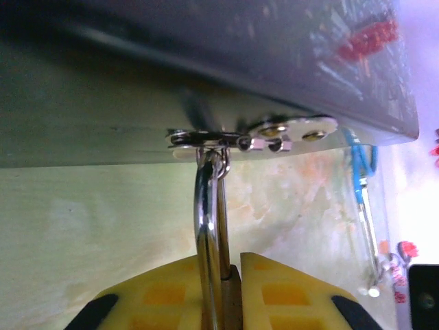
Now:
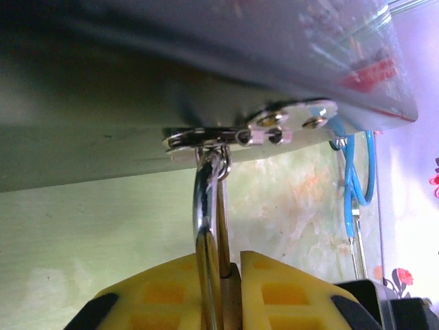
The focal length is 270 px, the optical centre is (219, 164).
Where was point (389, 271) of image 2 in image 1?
[394, 244]
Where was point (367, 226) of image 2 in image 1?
[373, 197]
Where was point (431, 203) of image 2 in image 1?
[433, 173]
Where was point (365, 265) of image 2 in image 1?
[374, 235]
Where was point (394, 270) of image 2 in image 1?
[399, 243]
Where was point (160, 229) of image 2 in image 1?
[182, 175]
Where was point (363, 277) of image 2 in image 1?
[372, 247]
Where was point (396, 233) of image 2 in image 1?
[400, 206]
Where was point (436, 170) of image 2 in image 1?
[436, 141]
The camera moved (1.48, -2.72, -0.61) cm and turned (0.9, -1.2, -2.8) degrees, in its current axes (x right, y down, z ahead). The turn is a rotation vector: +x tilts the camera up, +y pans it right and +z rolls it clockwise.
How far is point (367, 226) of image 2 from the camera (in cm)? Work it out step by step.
In image 1: (373, 197)
Lens distortion: small
Corrected for the turn = (373, 197) rotated by (-0.9, 1.2, 2.8) degrees = (379, 209)
Shift in y = 209 - 226 = -17 px
Pixels from centre = 209 - 164 = 45 px
Depth = (focal length * move down - pixels from centre * move ahead) / shift = (270 * (-2.72) - 45 * (-0.61)) / (-17) = (-734.4 - (-27.45)) / (-17) = -706.95 / (-17) = 41.6 cm
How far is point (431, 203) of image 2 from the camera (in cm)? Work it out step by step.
In image 1: (433, 173)
Lens distortion: small
Corrected for the turn = (433, 173) rotated by (-0.9, 1.2, 2.8) degrees = (442, 188)
Shift in y = 188 - 203 = -15 px
Pixels from centre = 188 - 164 = 24 px
Depth = (focal length * move down - pixels from centre * move ahead) / shift = (270 * (-2.72) - 24 * (-0.61)) / (-15) = (-734.4 - (-14.64)) / (-15) = -719.76 / (-15) = 48.0 cm
